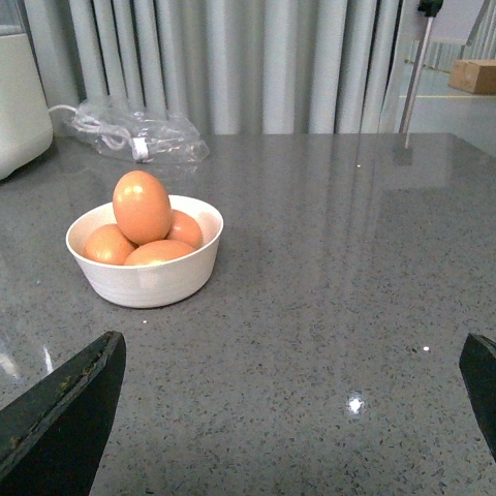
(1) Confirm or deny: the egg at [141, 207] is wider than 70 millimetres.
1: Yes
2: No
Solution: 2
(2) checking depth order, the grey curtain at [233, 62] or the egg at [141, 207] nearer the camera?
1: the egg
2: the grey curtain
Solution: 1
